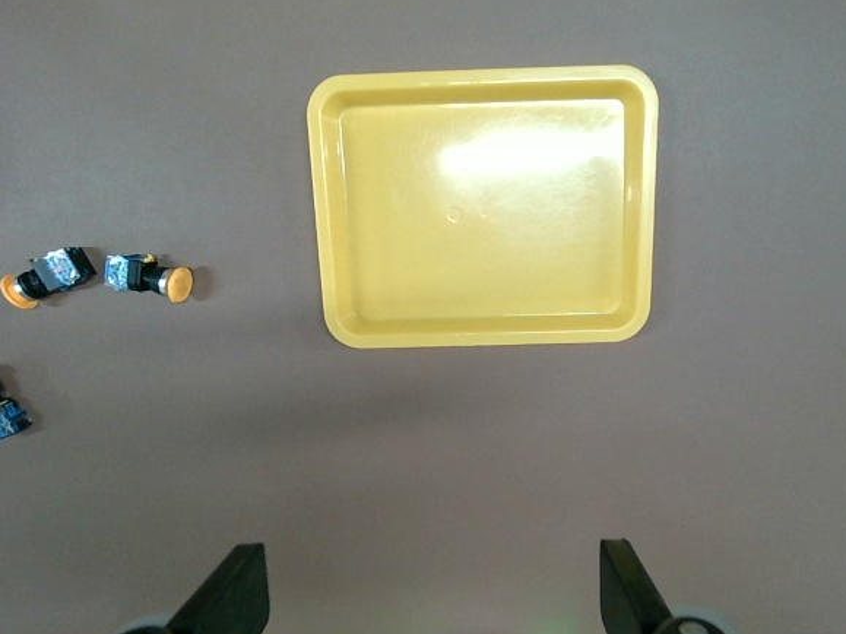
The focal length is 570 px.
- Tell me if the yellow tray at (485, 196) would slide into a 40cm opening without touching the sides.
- yes
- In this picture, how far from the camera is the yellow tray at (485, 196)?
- About 57.4cm.
